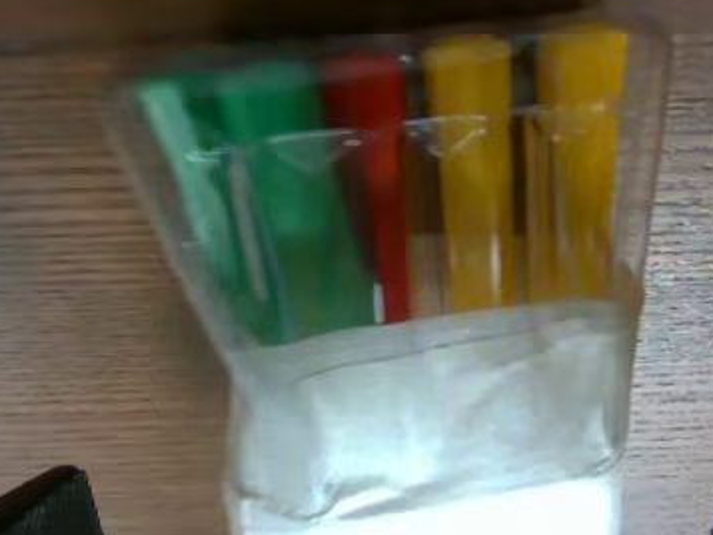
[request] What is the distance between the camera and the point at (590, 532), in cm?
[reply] 10.0 cm or so.
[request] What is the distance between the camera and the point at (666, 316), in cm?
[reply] 11.9 cm or so.
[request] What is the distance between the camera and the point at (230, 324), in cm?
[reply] 8.7 cm or so.
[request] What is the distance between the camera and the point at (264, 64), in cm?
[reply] 8.1 cm or so.
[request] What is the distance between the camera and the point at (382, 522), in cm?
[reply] 9.5 cm or so.
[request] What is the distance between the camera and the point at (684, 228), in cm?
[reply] 11.0 cm or so.
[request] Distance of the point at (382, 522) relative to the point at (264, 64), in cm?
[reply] roughly 6.5 cm
